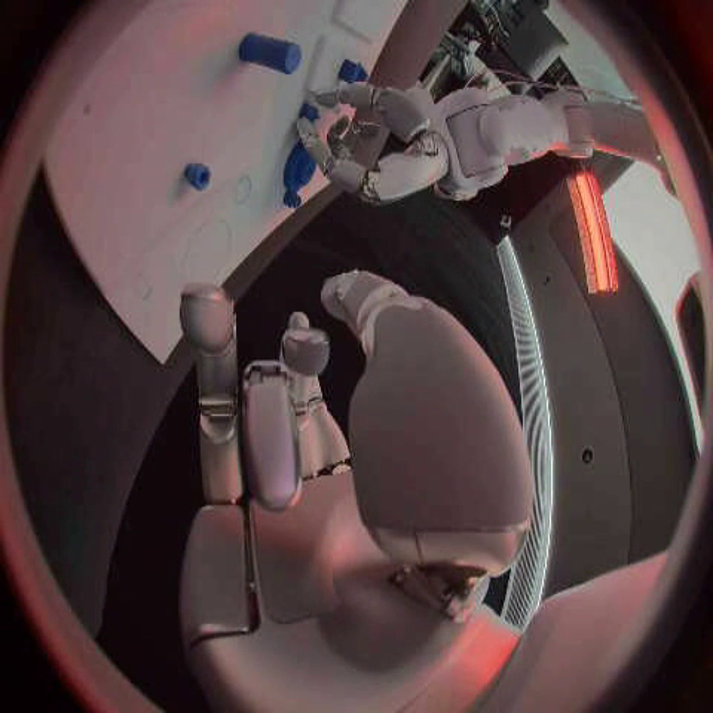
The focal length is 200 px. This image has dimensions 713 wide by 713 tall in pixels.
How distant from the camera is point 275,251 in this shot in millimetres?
358

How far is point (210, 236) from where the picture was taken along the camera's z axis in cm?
15.1

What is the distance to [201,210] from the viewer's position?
0.12m

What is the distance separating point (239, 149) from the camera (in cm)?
12.0

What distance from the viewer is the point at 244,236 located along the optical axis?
207 millimetres

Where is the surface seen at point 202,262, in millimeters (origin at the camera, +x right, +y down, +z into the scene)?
(-149, -75, 159)

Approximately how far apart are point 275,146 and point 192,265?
130 mm

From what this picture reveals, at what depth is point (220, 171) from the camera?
0.12 metres

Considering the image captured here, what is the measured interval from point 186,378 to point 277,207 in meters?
0.23

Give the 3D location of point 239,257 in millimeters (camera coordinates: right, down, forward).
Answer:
(-144, -101, 222)

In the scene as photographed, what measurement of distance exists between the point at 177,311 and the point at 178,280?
0.03 meters

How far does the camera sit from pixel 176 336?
16.2cm

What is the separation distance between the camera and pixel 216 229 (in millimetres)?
154

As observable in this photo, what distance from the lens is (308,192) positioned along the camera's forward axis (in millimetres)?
305

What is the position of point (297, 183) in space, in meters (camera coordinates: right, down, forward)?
(-0.071, -0.184, 0.223)
